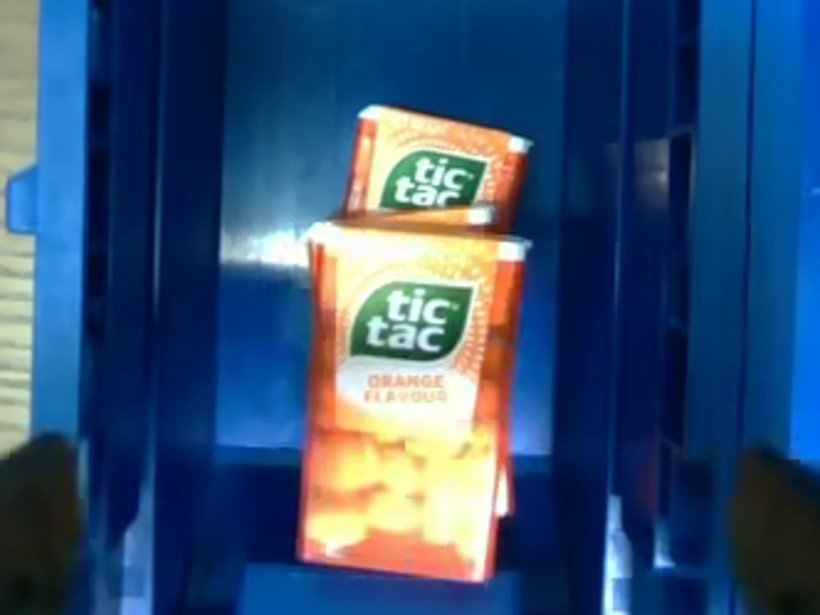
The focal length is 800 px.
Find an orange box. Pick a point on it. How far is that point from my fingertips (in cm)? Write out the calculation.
Where the fingertips would meet: pixel (389, 491), depth ≈ 9.6 cm
Orange box: pixel (413, 287), depth ≈ 14.5 cm
Ahead = object depth − fingertip depth = 14.5 − 9.6 = 4.9 cm
Right of the fingertips ≈ 0.4 cm
Down from the fingertips ≈ -1.9 cm
Distance = √(ahead² + right² + down²) = √(4.9² + 0.4² + (-1.9)²) = 5.3 cm
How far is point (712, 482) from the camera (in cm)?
11.0
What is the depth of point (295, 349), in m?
0.191
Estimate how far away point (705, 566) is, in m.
0.111
